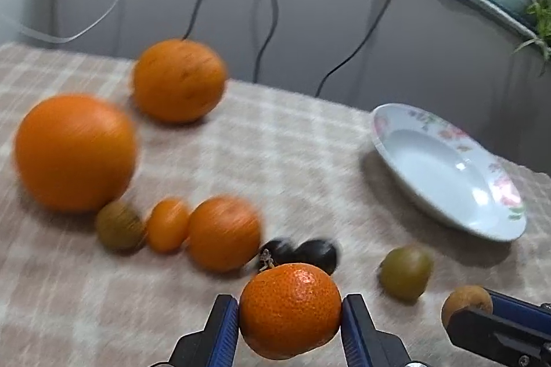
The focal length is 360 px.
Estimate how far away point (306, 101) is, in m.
0.353
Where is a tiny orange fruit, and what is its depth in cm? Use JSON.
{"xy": [168, 223], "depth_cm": 17.4}
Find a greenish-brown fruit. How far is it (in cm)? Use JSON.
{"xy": [117, 227], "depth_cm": 16.1}
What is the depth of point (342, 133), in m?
0.329
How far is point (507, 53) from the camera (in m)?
0.511
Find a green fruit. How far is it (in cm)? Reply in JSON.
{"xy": [404, 272], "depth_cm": 20.1}
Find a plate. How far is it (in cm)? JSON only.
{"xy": [447, 170], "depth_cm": 34.0}
